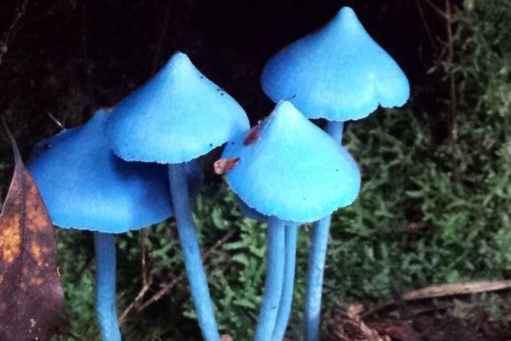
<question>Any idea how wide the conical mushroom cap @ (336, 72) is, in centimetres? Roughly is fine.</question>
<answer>3 centimetres</answer>
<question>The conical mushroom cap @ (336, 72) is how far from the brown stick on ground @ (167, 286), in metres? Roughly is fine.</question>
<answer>0.08 metres</answer>
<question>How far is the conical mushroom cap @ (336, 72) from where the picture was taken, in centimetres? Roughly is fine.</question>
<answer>19 centimetres</answer>
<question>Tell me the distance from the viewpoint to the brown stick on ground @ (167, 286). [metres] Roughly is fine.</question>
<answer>0.24 metres</answer>
